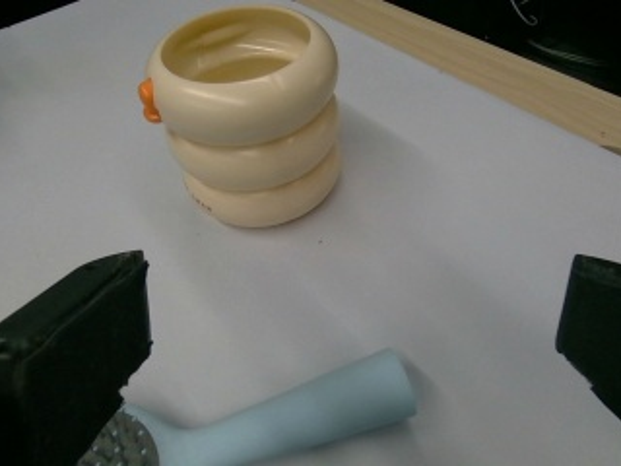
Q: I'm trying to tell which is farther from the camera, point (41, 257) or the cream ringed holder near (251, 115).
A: point (41, 257)
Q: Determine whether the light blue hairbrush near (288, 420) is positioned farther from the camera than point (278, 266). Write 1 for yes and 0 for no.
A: 0
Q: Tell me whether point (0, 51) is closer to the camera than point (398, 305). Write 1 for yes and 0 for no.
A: 0
